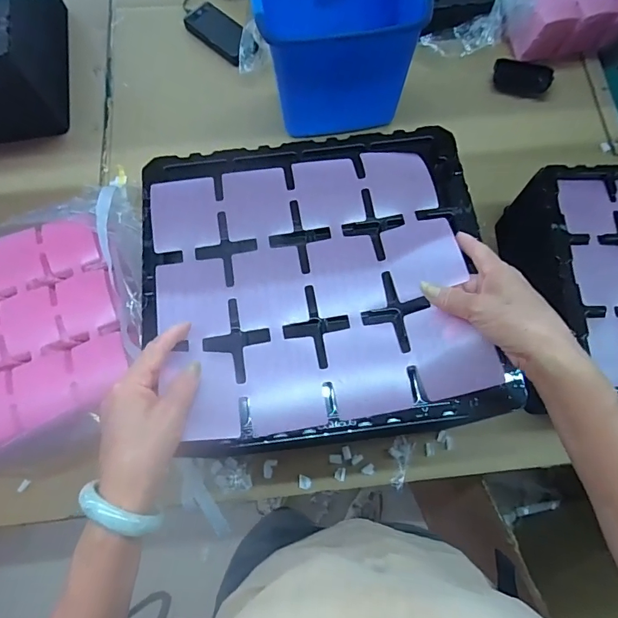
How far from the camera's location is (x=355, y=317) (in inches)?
17.53

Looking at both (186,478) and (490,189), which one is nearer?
(186,478)

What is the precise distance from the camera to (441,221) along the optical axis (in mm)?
460

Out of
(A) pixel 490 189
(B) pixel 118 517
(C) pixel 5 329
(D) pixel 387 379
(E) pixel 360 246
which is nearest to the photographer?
(B) pixel 118 517

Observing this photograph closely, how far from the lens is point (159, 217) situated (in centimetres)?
48.1

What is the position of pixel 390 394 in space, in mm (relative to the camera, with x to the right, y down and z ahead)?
(79, 83, 417)

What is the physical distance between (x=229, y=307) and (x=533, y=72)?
0.792m

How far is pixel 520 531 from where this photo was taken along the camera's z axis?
1.146 metres

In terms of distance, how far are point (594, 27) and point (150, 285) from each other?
96.3 cm

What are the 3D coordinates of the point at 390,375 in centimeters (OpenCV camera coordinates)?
(7.9, 6.5, 42.0)

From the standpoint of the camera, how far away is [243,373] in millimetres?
430

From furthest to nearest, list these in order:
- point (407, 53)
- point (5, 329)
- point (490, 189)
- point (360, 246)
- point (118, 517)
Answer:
point (490, 189), point (407, 53), point (5, 329), point (360, 246), point (118, 517)

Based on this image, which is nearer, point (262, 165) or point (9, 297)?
point (262, 165)

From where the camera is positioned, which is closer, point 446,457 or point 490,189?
point 446,457

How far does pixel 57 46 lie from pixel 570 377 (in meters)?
1.037

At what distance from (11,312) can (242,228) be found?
39.1cm

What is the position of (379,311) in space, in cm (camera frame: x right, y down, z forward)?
(7.3, 0.3, 44.8)

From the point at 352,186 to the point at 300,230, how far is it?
0.080 m

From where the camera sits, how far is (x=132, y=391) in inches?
13.81

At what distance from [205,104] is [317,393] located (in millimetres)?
676

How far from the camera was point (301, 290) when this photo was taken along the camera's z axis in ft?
1.494

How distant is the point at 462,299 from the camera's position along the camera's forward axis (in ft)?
1.223

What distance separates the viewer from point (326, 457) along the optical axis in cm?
65.0
